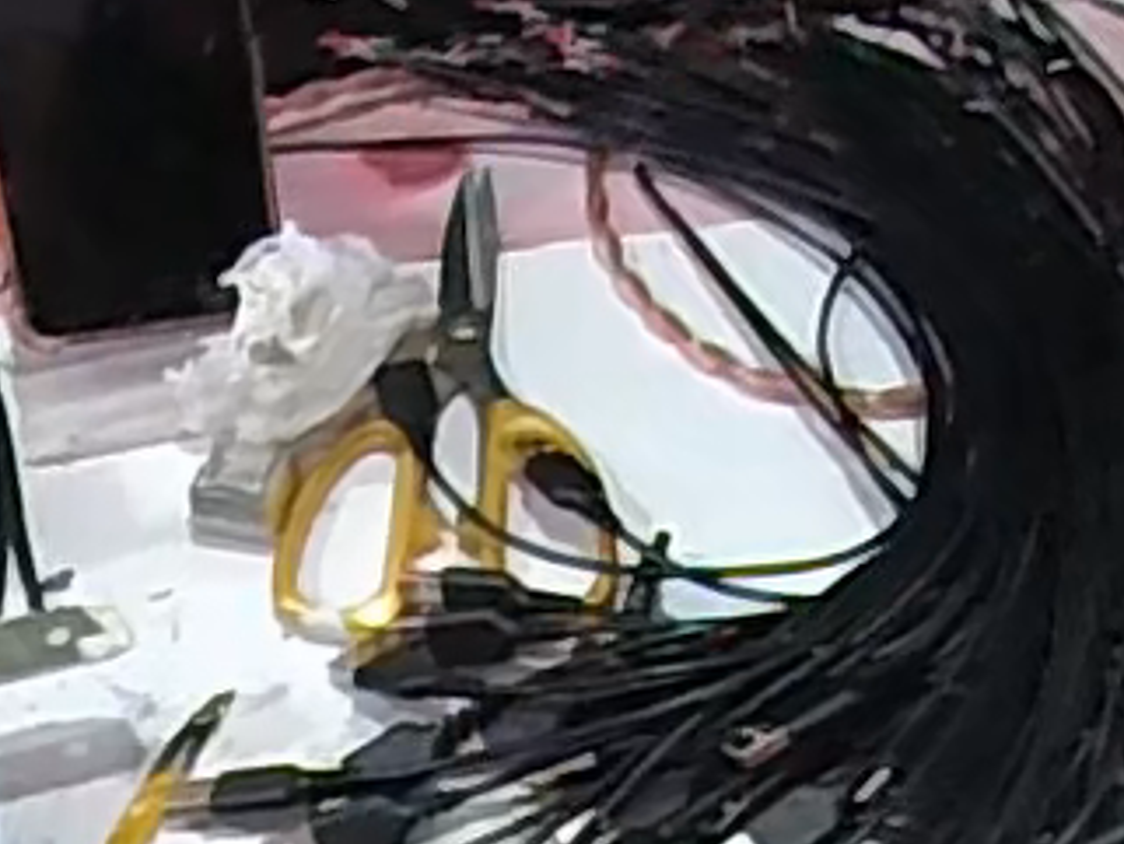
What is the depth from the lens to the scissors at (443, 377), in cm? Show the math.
Edges: (485, 171), (294, 632)
True size parallel to the image plane ≈ 14.1 cm
Size in the image = √((485 - 294)² + (632 - 171)²) = 499 px
Focal length ≈ 1970 px
Depth = focal length · true size / size in the image = 1970 · 14.1 / 499 = 55.7 cm
